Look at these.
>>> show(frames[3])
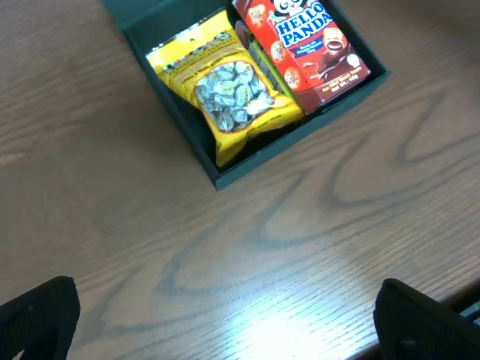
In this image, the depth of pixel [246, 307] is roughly 35.4 centimetres.
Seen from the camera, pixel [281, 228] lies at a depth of 36.9 centimetres.
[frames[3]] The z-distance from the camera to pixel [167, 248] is 36.0 centimetres.
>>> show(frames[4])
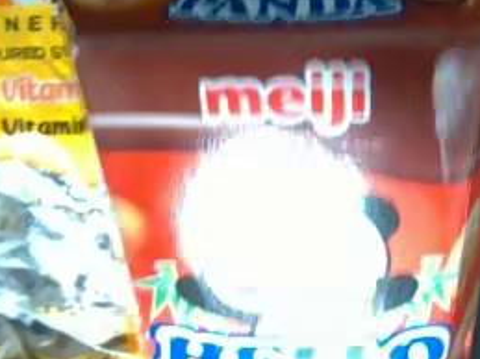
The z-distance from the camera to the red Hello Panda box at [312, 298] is 10.3 centimetres.
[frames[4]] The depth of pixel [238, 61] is 8.5 centimetres.
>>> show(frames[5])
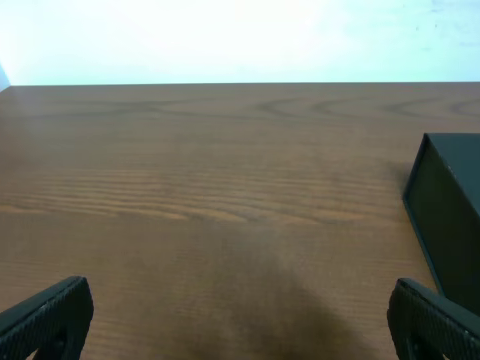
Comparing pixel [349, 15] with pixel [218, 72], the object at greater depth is pixel [218, 72].
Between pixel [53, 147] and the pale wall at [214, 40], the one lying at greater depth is the pale wall at [214, 40].
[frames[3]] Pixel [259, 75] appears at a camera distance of 35.8 centimetres.
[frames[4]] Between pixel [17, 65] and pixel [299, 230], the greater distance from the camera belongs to pixel [17, 65].
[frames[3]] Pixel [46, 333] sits 7.8 centimetres from the camera.
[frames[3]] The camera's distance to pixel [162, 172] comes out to 37.3 centimetres.
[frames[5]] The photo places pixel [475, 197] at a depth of 22.2 centimetres.
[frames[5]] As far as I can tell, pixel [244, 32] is 56.1 centimetres from the camera.
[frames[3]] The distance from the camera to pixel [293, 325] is 35.3 centimetres.
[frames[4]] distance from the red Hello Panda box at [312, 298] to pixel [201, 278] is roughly 1.9 centimetres
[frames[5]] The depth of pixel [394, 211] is 32.9 centimetres.
